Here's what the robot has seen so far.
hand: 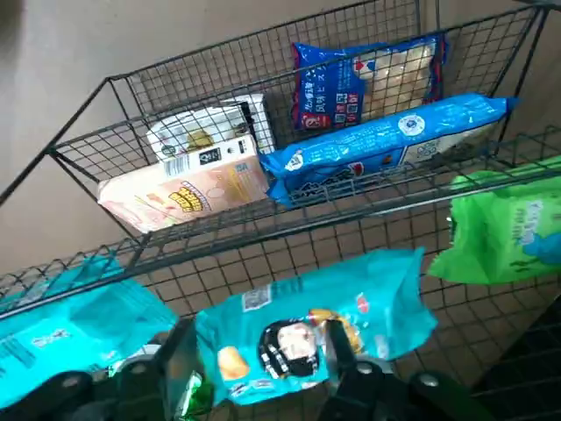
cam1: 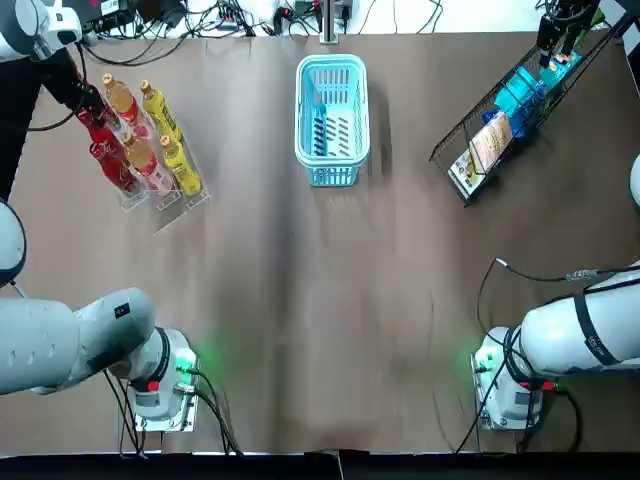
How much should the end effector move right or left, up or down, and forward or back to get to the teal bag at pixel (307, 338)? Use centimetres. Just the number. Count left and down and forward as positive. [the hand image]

[-2.0, +0.5, +0.2]

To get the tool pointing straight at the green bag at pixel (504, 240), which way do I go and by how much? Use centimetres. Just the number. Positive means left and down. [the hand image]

[-9.9, -4.5]

